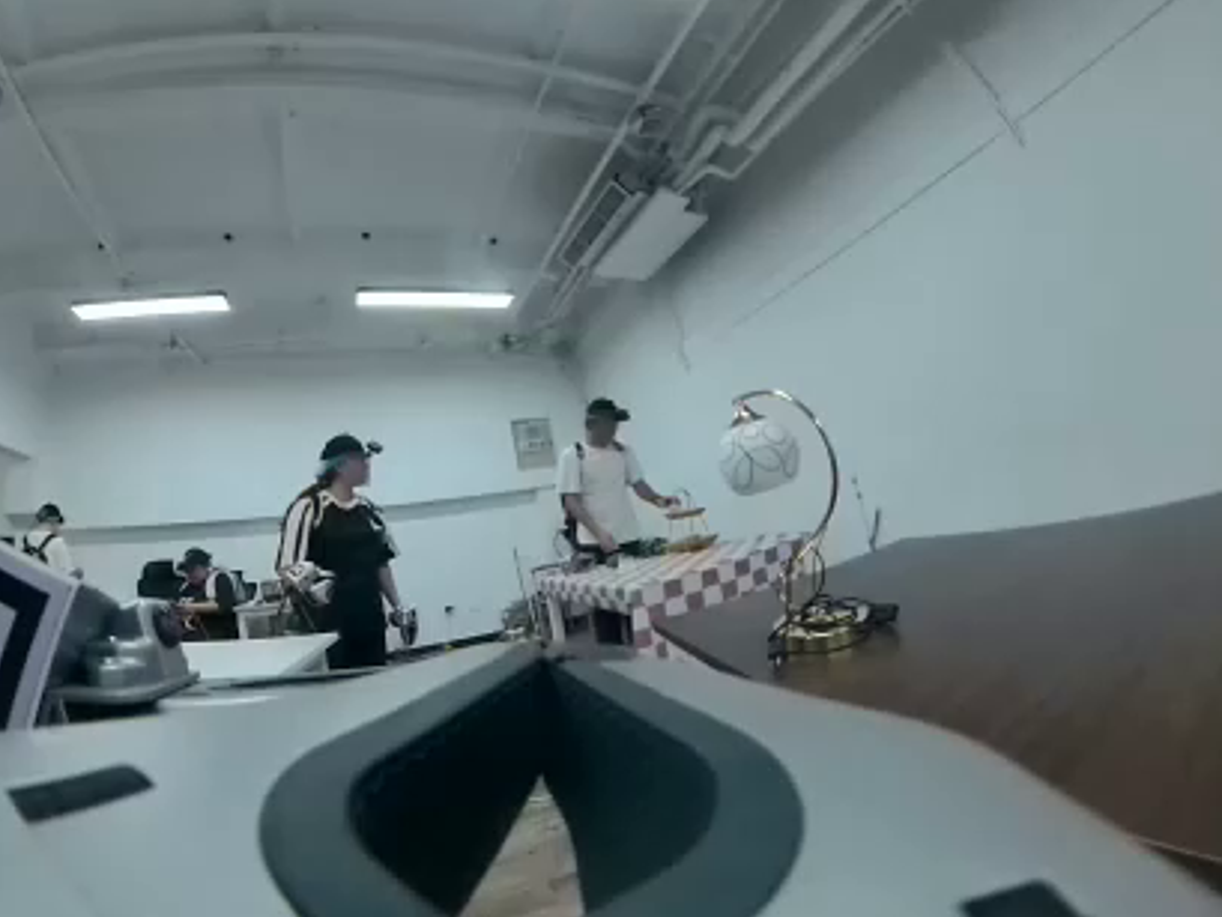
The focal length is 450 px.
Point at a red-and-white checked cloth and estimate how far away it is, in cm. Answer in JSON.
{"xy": [649, 592], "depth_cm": 149.4}
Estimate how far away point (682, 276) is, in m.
3.379
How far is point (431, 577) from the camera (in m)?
3.964
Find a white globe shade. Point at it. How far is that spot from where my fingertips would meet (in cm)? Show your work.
Where the fingertips would meet: pixel (519, 630), depth: about 10.7 cm
White globe shade: pixel (757, 452), depth: about 64.3 cm
Ahead = object depth - fingertip depth = 64.3 - 10.7 = 53.6 cm
Right of the fingertips: about 32.3 cm
Down from the fingertips: about -0.1 cm
Distance = sqrt(ahead^2 + right^2 + down^2) = sqrt(53.6^2 + 32.3^2 + (-0.1)^2) = 62.6 cm
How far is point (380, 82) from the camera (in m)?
2.016
